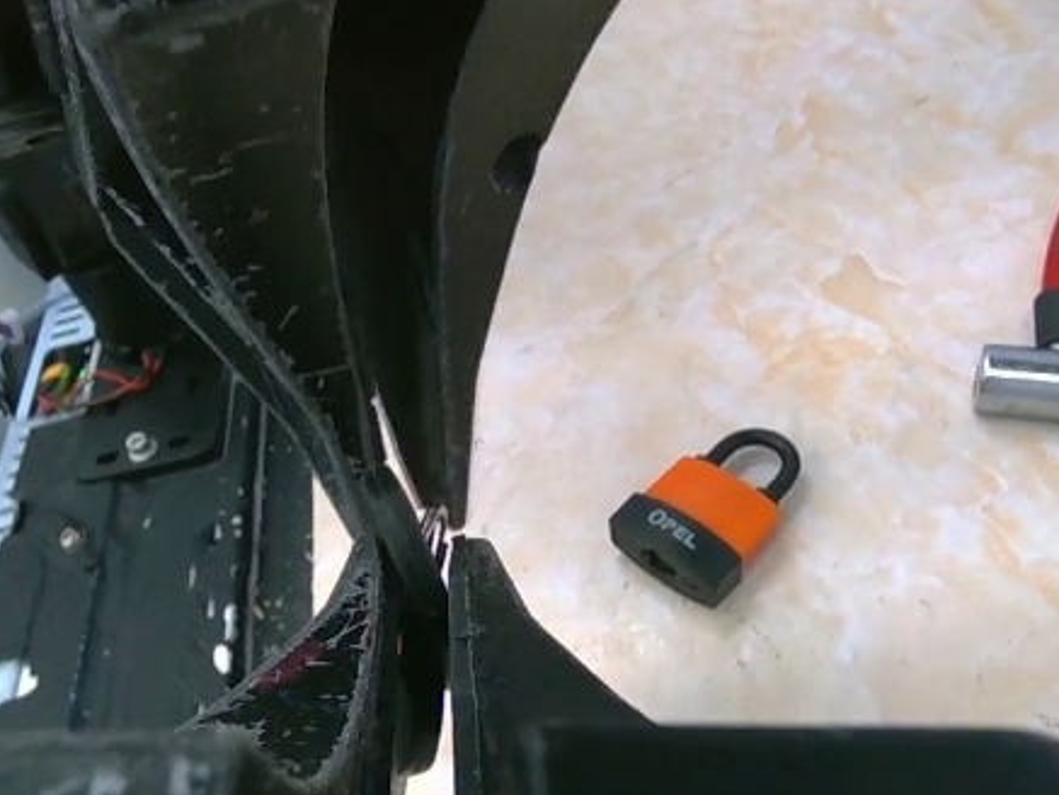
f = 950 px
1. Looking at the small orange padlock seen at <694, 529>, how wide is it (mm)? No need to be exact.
41 mm
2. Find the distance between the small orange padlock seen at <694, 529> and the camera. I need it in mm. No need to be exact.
319 mm
